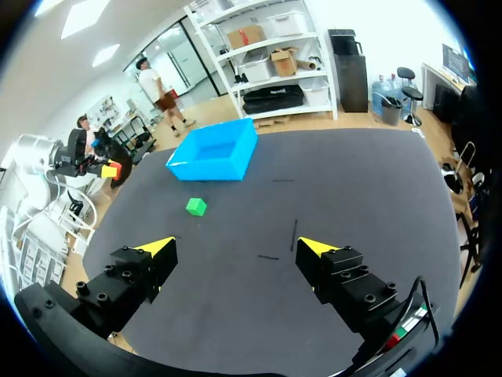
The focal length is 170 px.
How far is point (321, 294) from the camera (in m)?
0.07
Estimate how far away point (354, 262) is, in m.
0.06
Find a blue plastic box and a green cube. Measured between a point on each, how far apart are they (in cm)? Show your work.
Blue plastic box: at (215, 151), depth ≈ 51.5 cm
Green cube: at (196, 206), depth ≈ 35.2 cm
Offset across the image ≈ 15.1 cm
Depth offset = 51.5 − 35.2 = 16.3 cm
Straight-line distance = √(offset across the image² + depth offset²) = √(15.1² + 16.3²) = 22.2 cm
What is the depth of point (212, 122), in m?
2.43
